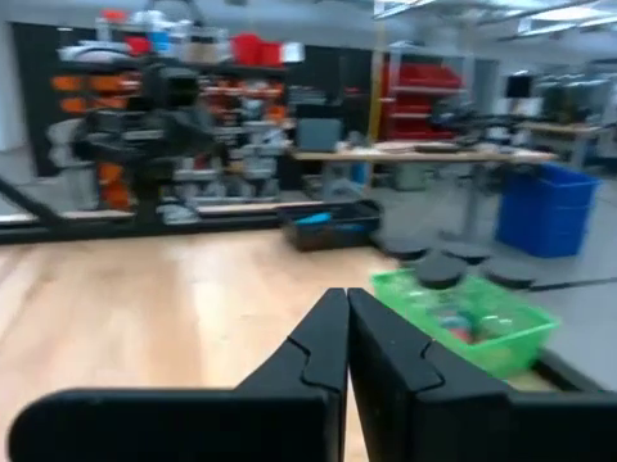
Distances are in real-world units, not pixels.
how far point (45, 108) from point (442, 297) 4.00 meters
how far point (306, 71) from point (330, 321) 4.72 meters
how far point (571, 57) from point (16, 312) 6.04 meters
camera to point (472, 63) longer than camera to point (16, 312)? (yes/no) yes
